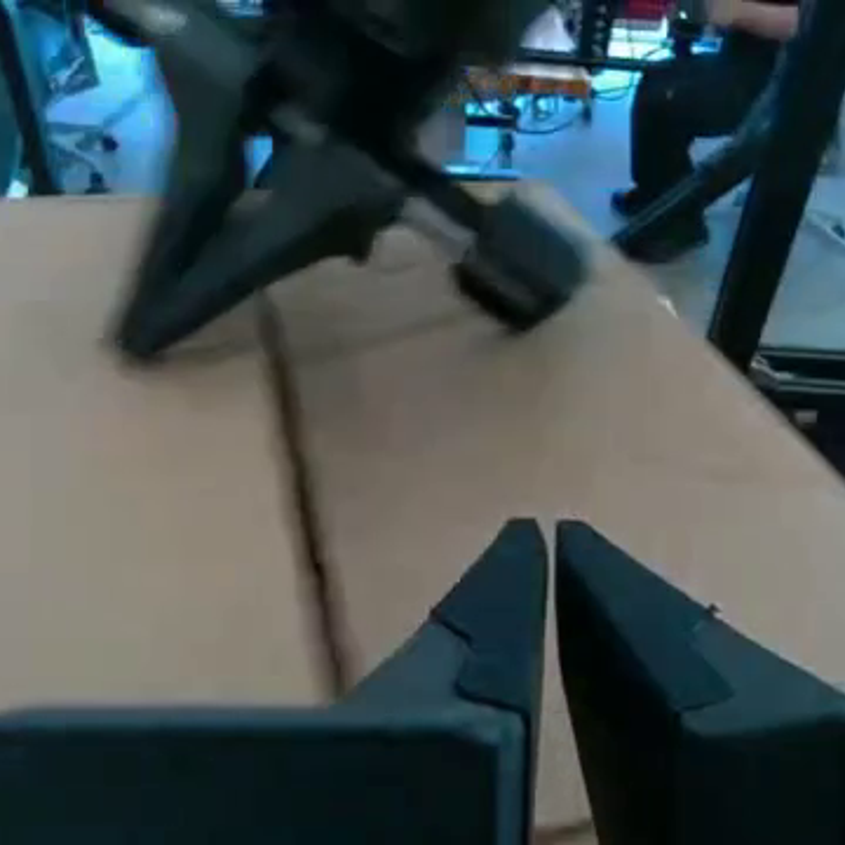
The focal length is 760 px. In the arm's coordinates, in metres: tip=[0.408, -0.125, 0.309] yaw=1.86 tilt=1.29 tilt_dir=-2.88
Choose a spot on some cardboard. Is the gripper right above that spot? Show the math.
Cardboard: pixel (12, 472)
Going straight down, the gripper lands at: (506, 796)
Offset right in the picture ~ -0.126 m
Offset up in the picture ~ 0.071 m
Picture right, in the arm's axes = (cos(yaw), sin(yaw)) = (cos(1.86), sin(1.86)) = (-0.285, 0.958)
Picture up, in the arm's axes = (-sin(yaw), cos(yaw)) = (-0.958, -0.285)
Move = offset right * picture right + offset up * picture up = -0.126 * (-0.285, 0.958) + 0.071 * (-0.958, -0.285) = (-0.032, -0.141) m
Goal = tip + move = (0.408, -0.125) + (-0.032, -0.141) = (0.376, -0.266) m
Length of the move = sqrt((-0.032)**2 + (-0.141)**2) = 0.145 m
Lined up (within 0.02 m)? 0.145 >= 0.02, so no
